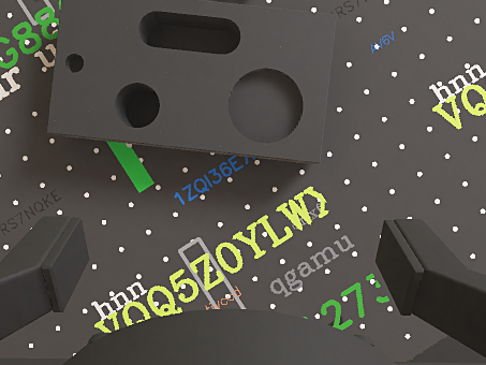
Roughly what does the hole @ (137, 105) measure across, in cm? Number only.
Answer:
2.7
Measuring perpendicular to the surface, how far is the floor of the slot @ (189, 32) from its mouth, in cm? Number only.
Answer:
2.2
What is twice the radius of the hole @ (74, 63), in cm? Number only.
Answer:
1.1
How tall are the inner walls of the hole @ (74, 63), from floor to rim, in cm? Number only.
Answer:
0.7
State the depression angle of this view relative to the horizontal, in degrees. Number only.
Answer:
88
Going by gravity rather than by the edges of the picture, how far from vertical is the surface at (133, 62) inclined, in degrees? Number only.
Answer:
90
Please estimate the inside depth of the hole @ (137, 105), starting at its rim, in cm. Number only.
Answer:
2.3
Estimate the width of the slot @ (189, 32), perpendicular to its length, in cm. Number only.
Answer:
2.1
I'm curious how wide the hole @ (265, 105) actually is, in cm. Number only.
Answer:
4.4
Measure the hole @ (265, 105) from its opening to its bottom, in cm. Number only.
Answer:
0.5
